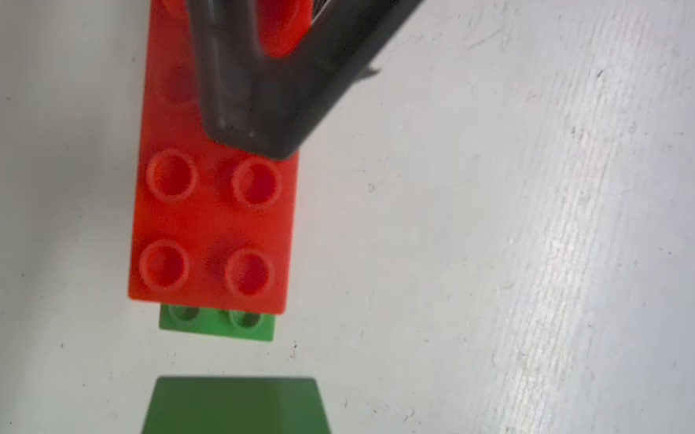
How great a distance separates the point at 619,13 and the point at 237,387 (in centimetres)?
23.2

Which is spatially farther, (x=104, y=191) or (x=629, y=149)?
(x=629, y=149)

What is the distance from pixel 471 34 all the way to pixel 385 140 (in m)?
0.06

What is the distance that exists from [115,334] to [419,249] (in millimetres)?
141

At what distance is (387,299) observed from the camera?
244mm

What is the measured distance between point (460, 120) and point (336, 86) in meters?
0.17

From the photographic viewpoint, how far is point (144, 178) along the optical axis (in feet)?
0.31

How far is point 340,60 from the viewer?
0.08m

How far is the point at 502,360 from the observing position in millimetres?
253

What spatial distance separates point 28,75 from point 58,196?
0.175 feet

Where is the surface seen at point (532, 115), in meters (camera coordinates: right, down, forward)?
(0.077, -0.042, 0.250)

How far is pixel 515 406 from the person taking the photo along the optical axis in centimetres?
25.5

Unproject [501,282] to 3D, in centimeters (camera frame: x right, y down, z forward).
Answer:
(6.4, 2.6, 25.1)

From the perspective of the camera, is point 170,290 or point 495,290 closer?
point 170,290

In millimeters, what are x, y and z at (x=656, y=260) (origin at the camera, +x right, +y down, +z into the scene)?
(129, 17, 261)

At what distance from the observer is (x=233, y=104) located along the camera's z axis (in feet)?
0.27

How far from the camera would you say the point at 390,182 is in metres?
0.24

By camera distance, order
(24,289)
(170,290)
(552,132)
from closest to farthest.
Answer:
(170,290) → (24,289) → (552,132)

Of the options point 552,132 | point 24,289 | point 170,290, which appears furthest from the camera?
point 552,132

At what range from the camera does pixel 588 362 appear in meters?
0.26

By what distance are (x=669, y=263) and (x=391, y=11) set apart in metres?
0.23

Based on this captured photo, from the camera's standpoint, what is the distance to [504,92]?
0.25 metres

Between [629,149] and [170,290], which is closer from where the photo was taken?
[170,290]
